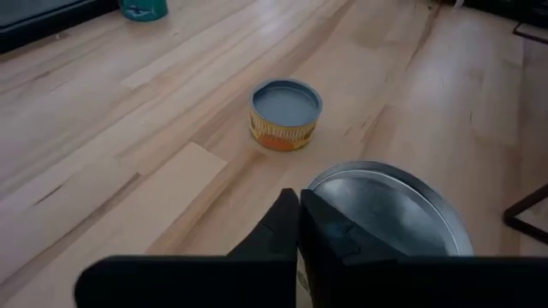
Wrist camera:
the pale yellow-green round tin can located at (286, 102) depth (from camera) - 0.250 meters
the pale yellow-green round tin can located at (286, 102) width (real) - 0.060 meters
